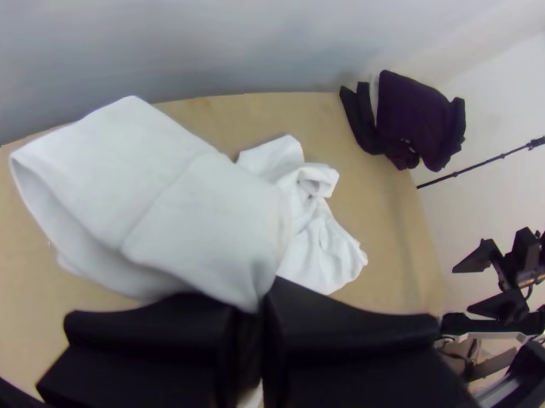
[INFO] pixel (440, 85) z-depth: 56.2 in
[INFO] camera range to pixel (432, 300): 26.2 in
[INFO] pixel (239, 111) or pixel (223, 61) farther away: pixel (223, 61)
